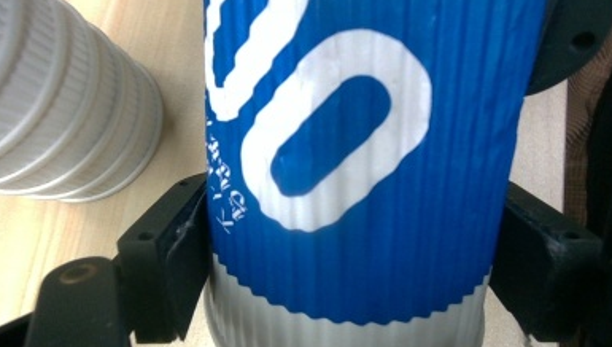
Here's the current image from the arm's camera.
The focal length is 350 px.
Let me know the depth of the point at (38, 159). 11.4 centimeters
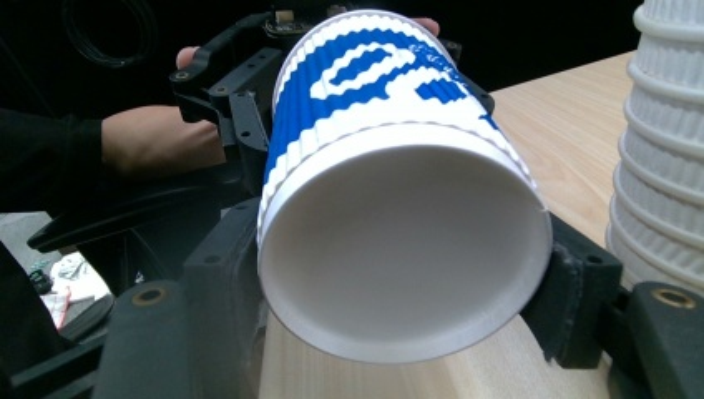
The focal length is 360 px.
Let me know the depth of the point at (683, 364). 4.9 centimeters
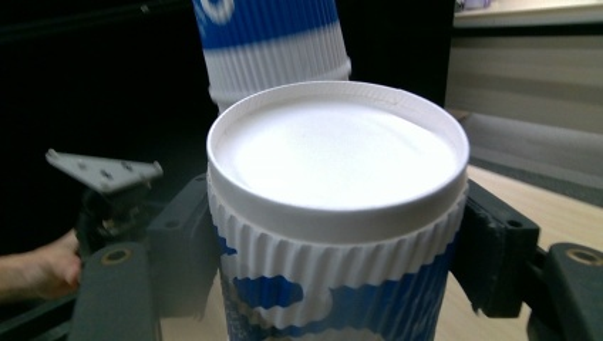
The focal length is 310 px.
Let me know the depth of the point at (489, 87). 157.3 centimeters
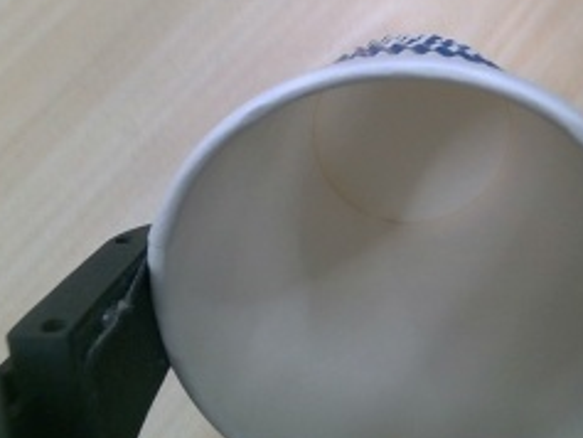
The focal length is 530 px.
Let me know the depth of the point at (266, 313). 10.3 centimeters
